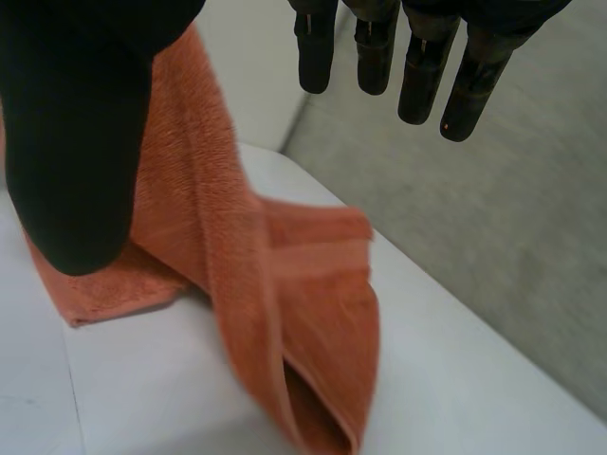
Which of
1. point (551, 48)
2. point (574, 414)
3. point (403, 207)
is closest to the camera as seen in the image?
point (574, 414)

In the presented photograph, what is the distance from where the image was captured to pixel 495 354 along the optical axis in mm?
479

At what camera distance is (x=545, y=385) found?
0.469m

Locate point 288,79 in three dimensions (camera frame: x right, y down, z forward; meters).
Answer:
(-0.025, -0.321, 0.825)

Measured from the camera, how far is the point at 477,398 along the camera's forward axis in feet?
1.211

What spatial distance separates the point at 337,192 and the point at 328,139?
12.7 cm

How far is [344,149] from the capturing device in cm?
79.4

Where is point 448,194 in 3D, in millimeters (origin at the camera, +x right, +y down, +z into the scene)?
(246, -49, 621)

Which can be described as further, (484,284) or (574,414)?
(484,284)

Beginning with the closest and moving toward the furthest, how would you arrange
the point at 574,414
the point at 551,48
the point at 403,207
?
the point at 574,414, the point at 551,48, the point at 403,207

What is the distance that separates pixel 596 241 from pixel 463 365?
0.808 feet

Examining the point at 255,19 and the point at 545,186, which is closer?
the point at 545,186

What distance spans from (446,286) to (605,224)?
0.749 feet

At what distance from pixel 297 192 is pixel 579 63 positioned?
1.528 ft

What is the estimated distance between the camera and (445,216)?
0.622 m

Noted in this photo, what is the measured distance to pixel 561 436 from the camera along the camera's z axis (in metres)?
0.381

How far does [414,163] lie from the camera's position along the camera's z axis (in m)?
0.672

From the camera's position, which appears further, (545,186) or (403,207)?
(403,207)

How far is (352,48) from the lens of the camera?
798 millimetres

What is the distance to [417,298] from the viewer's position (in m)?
0.532

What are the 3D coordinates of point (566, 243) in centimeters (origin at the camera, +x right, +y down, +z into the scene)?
(35.8, 2.5, 49.7)

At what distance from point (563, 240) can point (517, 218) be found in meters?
0.065

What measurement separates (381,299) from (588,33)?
0.451 metres
